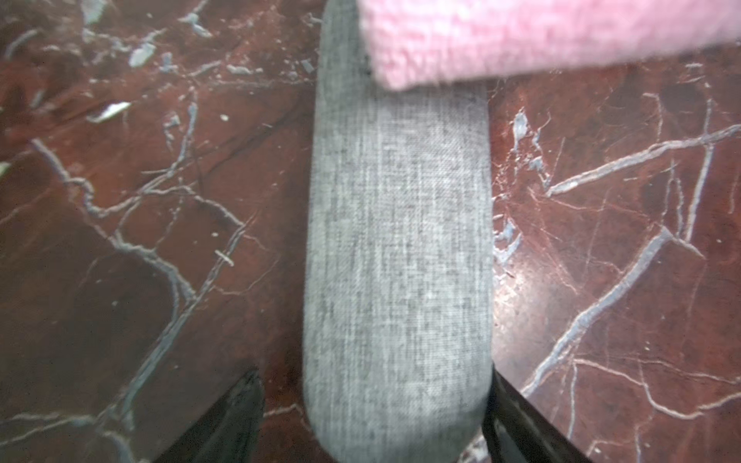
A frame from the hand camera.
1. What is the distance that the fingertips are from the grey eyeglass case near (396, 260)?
46 millimetres
